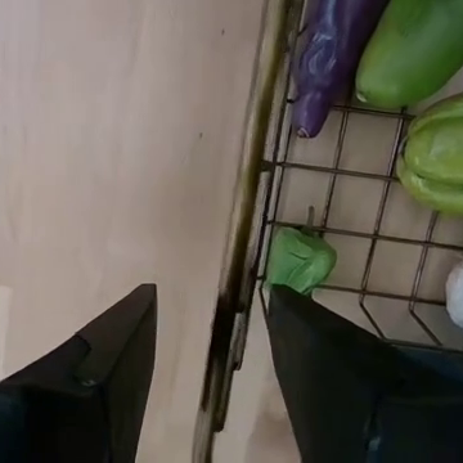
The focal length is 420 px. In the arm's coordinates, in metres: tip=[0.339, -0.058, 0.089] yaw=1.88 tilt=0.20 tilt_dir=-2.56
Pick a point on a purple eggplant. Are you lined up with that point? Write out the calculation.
Purple eggplant: pixel (329, 58)
Spot straight below the gripper: (204, 243)
Offset right in the image ≈ 0.052 m
Offset up in the image ≈ 0.082 m
Image right, in the arm's axes = (cos(yaw), sin(yaw)) = (cos(1.88), sin(1.88)) = (-0.304, 0.953)
Image up, in the arm's axes = (-sin(yaw), cos(yaw)) = (-0.953, -0.304)
Move = offset right · image right + offset up · image up = 0.052 · (-0.304, 0.953) + 0.082 · (-0.953, -0.304) = (-0.094, 0.025) m
Goal = tip + move = (0.339, -0.058) + (-0.094, 0.025) = (0.245, -0.033) m
Length of the move = √((-0.094)² + 0.025²) = 0.097 m
Lined up (within 0.02 m)? 0.097 ≥ 0.02, so no
